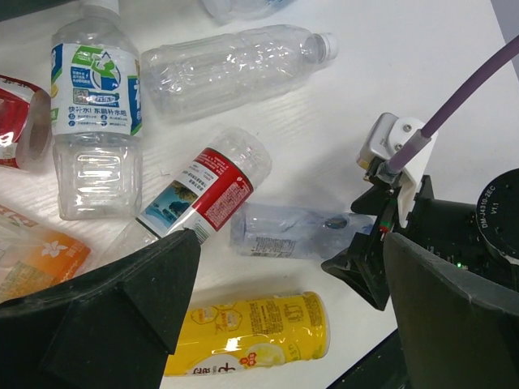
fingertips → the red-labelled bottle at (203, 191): 180 mm.
